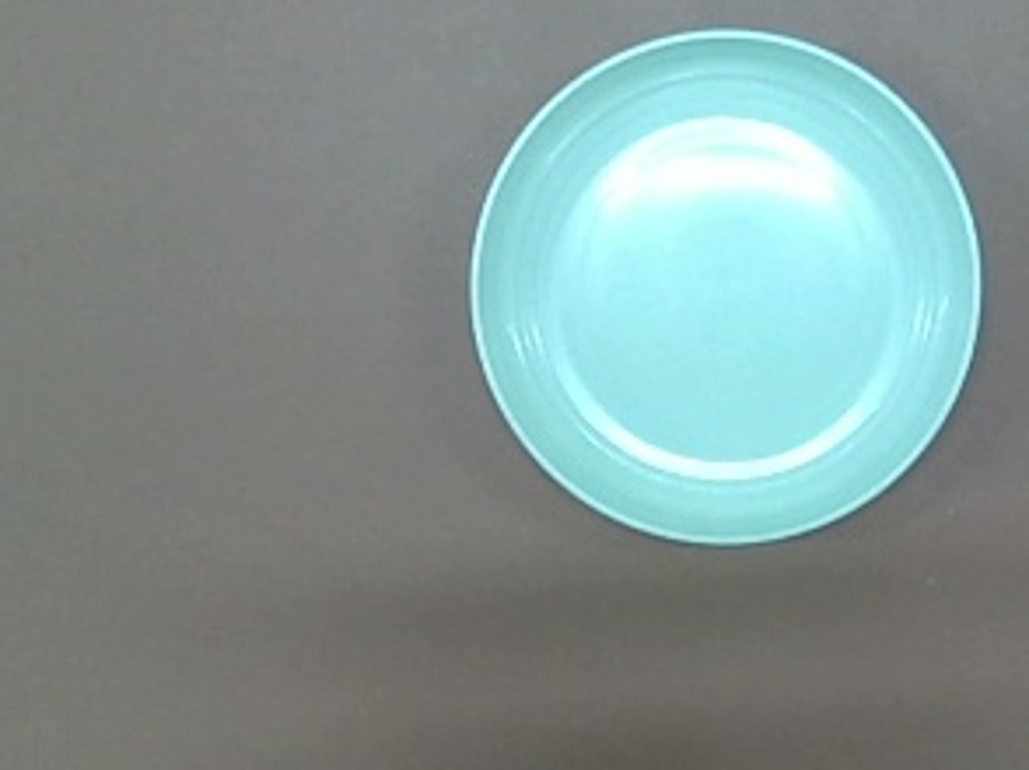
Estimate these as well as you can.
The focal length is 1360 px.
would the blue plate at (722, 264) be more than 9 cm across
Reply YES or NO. YES
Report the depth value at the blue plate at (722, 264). about 54.2 cm
